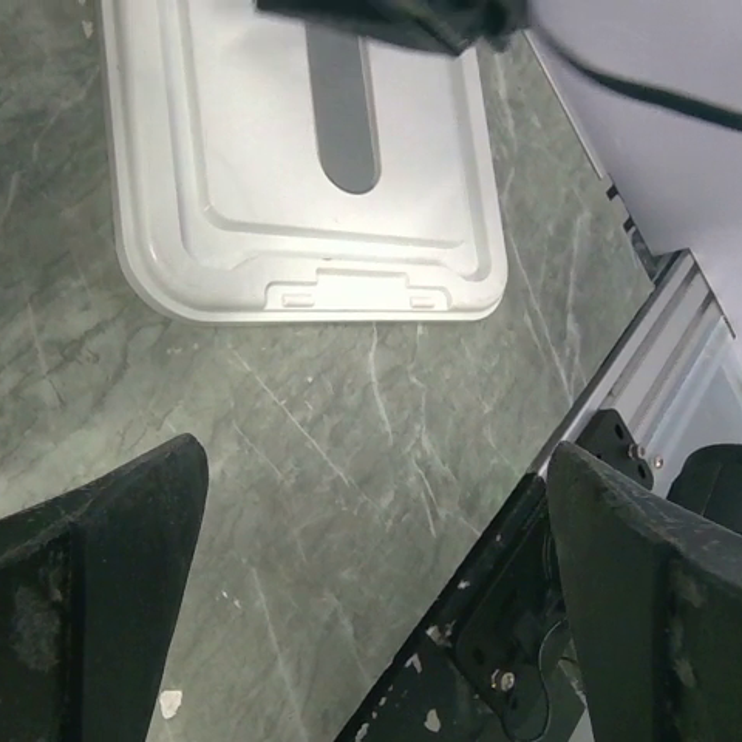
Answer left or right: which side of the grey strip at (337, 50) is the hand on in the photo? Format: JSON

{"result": "right"}

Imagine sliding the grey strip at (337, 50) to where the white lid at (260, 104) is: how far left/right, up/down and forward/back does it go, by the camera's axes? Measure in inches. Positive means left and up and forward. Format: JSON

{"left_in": 1.3, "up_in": -1.5, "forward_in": -1.2}

